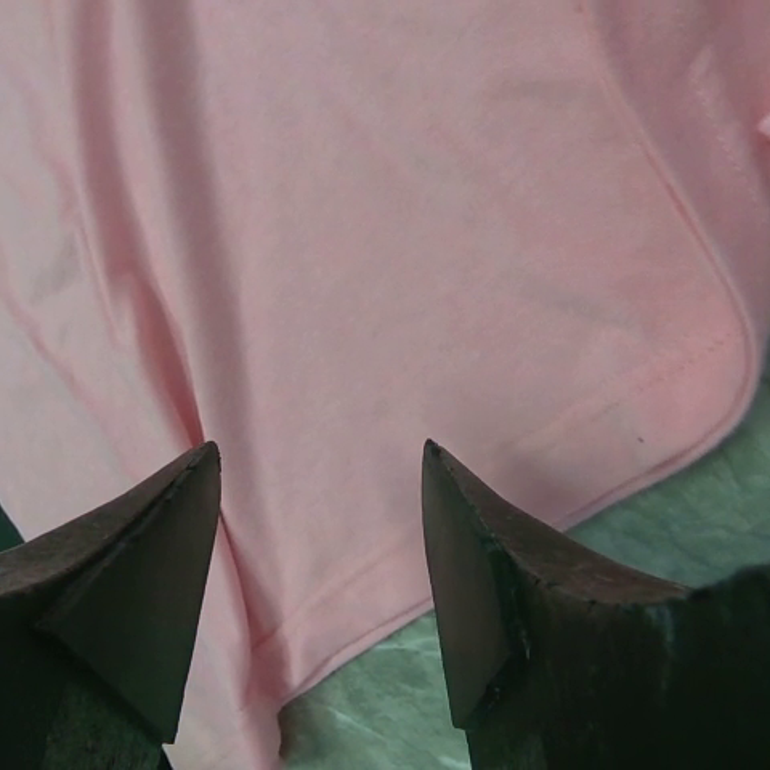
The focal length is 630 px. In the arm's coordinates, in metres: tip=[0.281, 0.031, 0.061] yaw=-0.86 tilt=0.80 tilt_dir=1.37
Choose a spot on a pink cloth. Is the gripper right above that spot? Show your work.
Pink cloth: pixel (321, 236)
Spot straight below the gripper: (416, 404)
Error right in the picture ≈ -0.033 m
Error up in the picture ≈ 0.049 m
Picture right, in the arm's axes = (cos(yaw), sin(yaw)) = (cos(-0.86), sin(-0.86)) = (0.652, -0.758)
Picture up, in the arm's axes = (-sin(yaw), cos(yaw)) = (0.758, 0.652)
Move = error right · picture right + error up · picture up = -0.033 · (0.652, -0.758) + 0.049 · (0.758, 0.652) = (0.016, 0.057) m
Goal = tip + move = (0.281, 0.031) + (0.016, 0.057) = (0.297, 0.088) m
Length of the move = √(0.016² + 0.057²) = 0.059 m
Lined up (within 0.02 m)? 0.059 ≥ 0.02, so no
